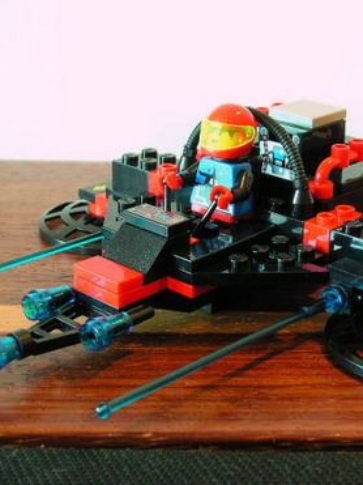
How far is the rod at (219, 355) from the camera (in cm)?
20.1
